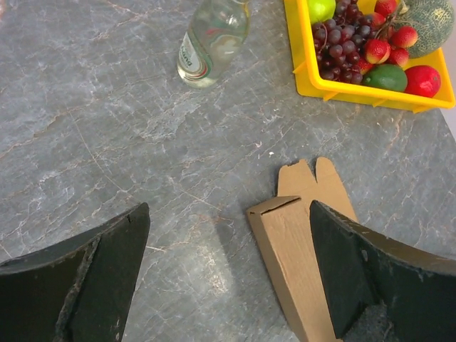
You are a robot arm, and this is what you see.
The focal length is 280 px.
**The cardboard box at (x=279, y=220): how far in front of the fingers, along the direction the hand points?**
78 mm.

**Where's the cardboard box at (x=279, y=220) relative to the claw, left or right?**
The cardboard box at (x=279, y=220)? right.

